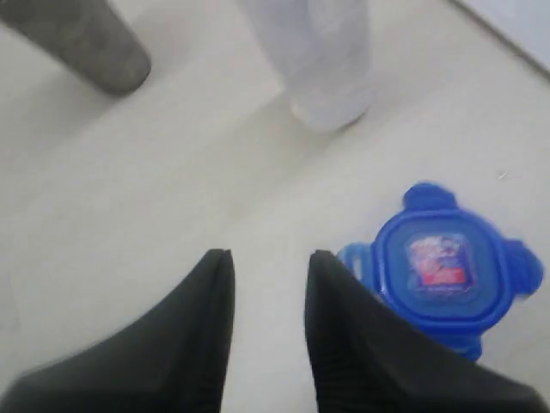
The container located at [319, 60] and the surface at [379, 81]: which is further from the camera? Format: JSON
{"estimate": "surface at [379, 81]"}
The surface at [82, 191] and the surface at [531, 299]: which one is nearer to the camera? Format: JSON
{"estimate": "surface at [531, 299]"}
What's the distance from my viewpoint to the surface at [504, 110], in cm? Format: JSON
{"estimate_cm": 31}
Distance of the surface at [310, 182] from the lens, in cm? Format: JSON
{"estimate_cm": 33}
